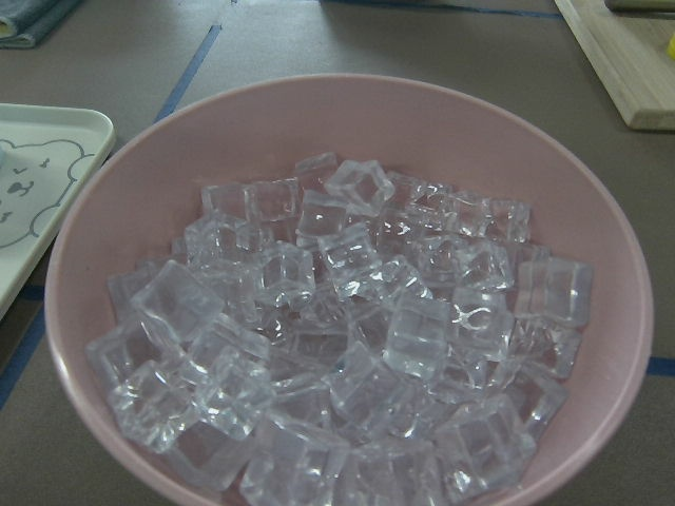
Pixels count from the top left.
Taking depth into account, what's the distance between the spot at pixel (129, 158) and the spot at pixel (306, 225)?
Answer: 3.2 inches.
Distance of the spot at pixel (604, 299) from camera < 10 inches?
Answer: Yes.
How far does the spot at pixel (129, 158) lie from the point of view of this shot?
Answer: 7.6 inches.
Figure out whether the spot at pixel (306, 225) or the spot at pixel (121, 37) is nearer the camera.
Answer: The spot at pixel (306, 225).
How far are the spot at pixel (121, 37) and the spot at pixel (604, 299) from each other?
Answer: 18.5 inches.
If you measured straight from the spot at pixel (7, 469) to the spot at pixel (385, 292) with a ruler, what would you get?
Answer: 7.1 inches.
